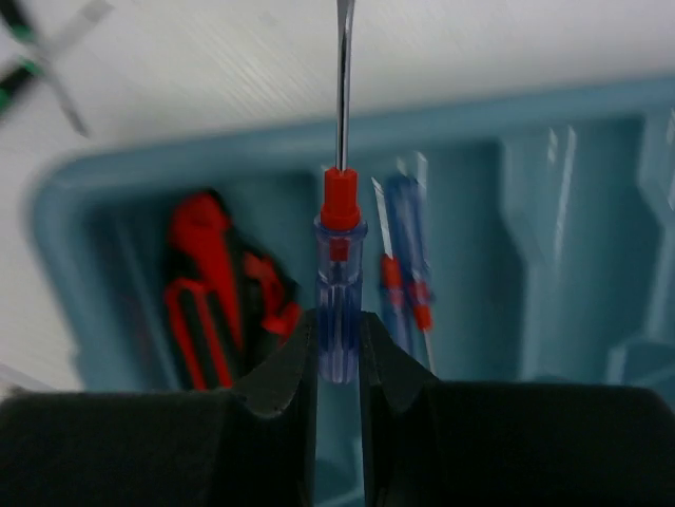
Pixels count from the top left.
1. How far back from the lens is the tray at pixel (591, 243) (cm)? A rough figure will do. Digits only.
33
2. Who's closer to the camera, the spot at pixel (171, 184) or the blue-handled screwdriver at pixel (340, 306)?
blue-handled screwdriver at pixel (340, 306)
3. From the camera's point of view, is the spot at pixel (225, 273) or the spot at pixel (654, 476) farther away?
spot at pixel (225, 273)
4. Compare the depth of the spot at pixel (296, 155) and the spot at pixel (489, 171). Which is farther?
spot at pixel (489, 171)
